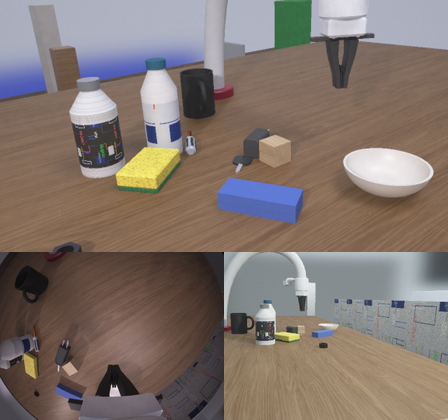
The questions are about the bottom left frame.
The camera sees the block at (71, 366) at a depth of 7.7 inches.
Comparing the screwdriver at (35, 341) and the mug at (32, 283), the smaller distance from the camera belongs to the mug.
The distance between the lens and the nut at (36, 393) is 9.1 inches.
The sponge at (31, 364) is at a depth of 7.7 inches.
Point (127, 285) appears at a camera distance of 8.0 inches.
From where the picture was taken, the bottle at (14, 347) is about 4.8 inches away.
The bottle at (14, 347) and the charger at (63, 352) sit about 5.6 inches from each other.
